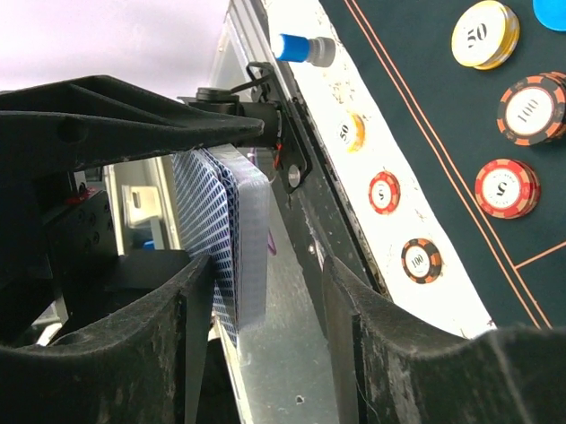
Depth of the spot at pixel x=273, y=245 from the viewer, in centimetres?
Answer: 61.3 cm
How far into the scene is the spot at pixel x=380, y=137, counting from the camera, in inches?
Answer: 14.9 in
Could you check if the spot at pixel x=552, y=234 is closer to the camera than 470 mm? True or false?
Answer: true
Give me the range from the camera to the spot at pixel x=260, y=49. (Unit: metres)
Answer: 0.599 m
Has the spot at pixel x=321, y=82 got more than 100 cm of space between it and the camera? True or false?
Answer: false
